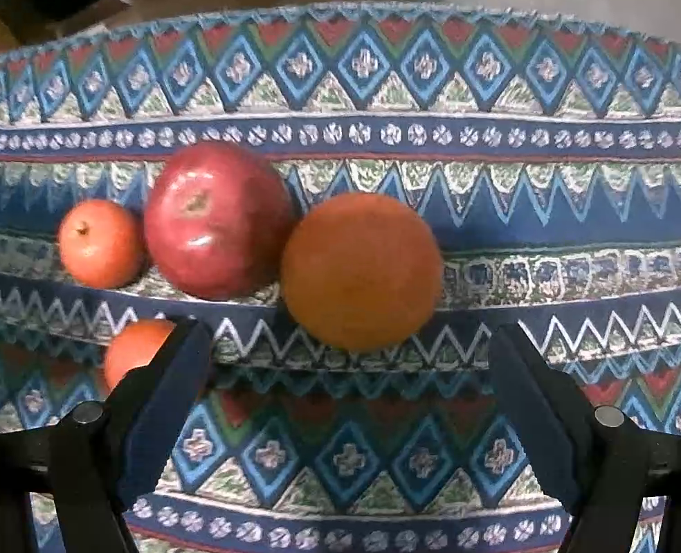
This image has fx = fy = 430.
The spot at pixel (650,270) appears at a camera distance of 186 mm.
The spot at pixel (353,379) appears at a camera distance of 198 mm.
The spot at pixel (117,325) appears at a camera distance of 208 mm.
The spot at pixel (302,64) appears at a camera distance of 219 mm.
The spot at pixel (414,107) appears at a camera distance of 217 mm.
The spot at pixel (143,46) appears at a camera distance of 226 mm.
